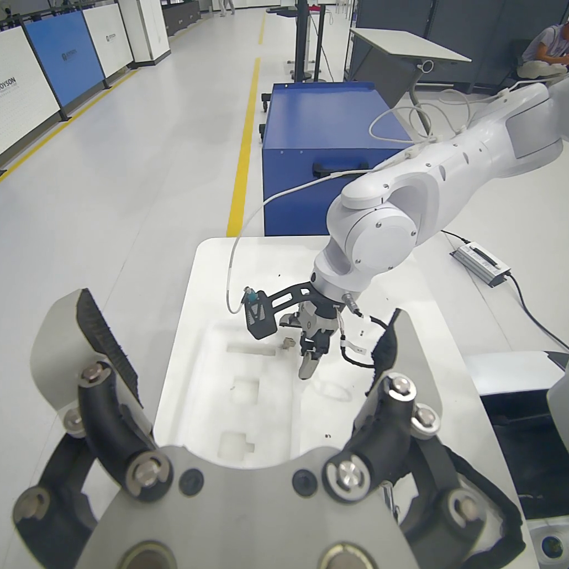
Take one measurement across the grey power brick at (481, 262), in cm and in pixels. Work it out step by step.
Real size ≈ 28.9 cm
Edges: (460, 246), (505, 281)
Size in the image = √((505 − 460)² + (281 − 246)²) = 57 px
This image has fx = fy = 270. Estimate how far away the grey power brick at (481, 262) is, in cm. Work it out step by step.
Depth = focal length × real size ÷ size in the image = 270 × 28.9 ÷ 57 = 136.9 cm
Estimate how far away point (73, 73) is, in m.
3.379
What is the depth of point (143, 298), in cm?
142.7
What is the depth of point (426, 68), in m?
1.721
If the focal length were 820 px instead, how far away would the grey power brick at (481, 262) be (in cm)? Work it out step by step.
Depth = focal length × real size ÷ size in the image = 820 × 28.9 ÷ 57 = 415.8 cm
